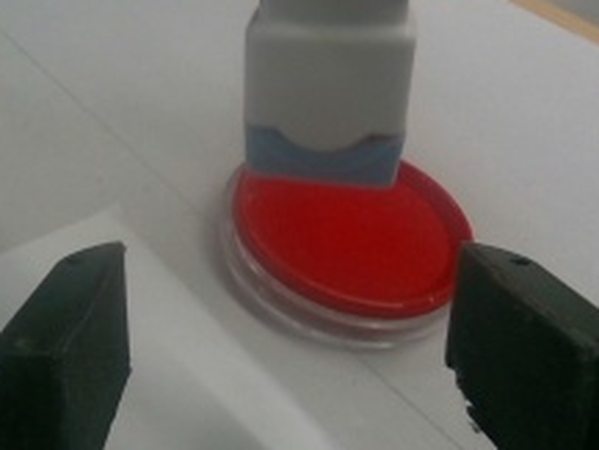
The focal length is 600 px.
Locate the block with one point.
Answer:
(335, 75)

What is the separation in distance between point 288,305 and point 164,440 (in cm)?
4.9

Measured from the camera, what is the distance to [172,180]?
0.20 metres

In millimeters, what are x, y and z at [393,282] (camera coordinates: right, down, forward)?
(26, 16, 172)

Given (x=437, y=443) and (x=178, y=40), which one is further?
(x=178, y=40)

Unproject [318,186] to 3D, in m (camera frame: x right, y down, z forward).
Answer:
(0.006, -0.012, 0.197)

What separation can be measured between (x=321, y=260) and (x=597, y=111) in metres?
0.21

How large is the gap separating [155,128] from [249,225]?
0.07 m

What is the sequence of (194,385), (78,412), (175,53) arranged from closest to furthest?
(78,412) → (194,385) → (175,53)

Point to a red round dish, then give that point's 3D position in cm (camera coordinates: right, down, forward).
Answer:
[343,247], at (1.2, 0.7, 17.8)

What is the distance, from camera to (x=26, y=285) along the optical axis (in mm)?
154

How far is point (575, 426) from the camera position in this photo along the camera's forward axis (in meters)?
0.07

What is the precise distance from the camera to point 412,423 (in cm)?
15.5

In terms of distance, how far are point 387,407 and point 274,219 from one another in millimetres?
61

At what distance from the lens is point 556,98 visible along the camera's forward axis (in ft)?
1.02

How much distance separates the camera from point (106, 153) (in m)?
0.20

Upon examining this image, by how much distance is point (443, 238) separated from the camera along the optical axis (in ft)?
0.63

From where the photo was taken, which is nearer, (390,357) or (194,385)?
(194,385)

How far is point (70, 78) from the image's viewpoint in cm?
22.8
